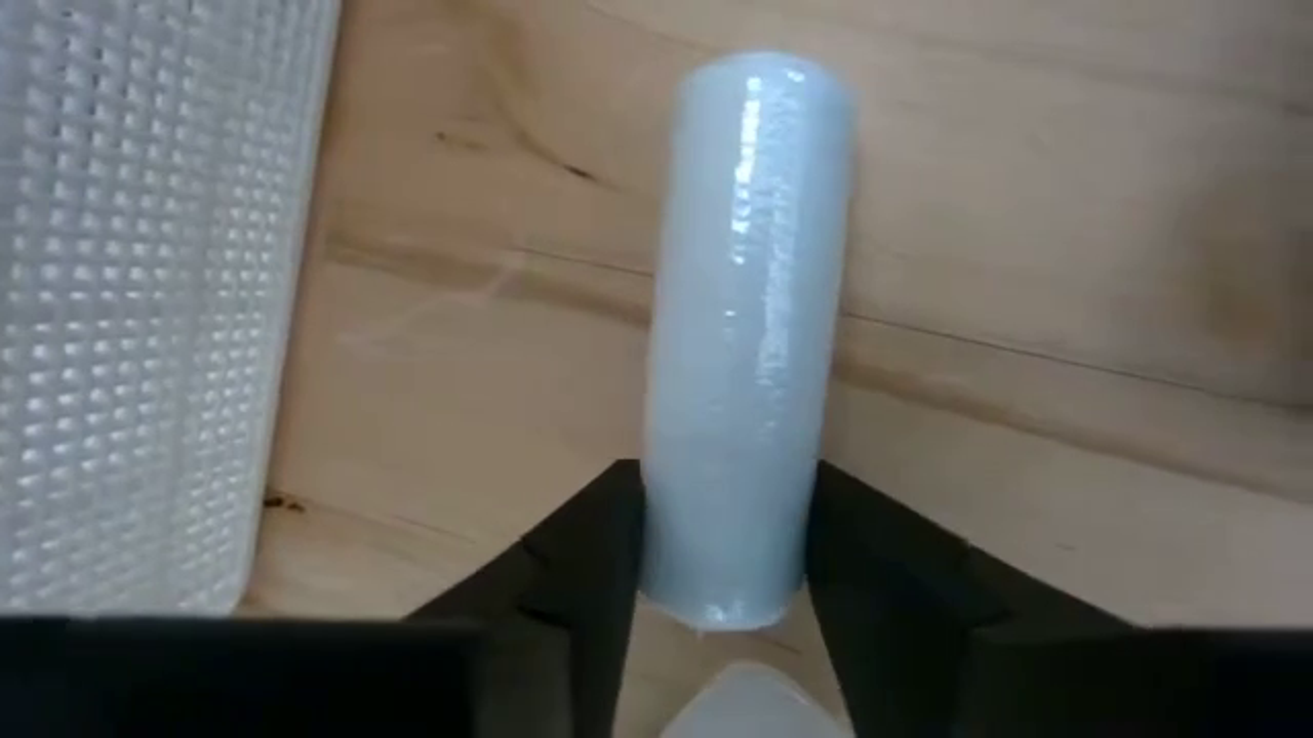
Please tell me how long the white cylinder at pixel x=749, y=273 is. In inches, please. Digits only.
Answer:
3.1
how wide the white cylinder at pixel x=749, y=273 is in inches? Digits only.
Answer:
1.0
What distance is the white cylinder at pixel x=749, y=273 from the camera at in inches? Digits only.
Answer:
3.5
